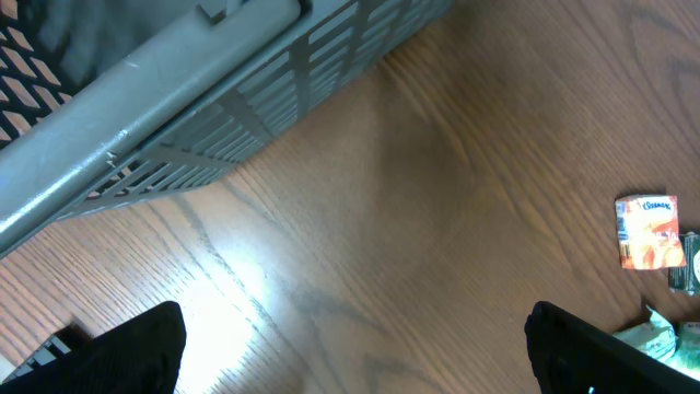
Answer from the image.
the snack bag at 648,212 lateral side relative to the gripper: Right.
the snack bag at 648,212 depth along approach from the gripper tips: 24.2 cm.
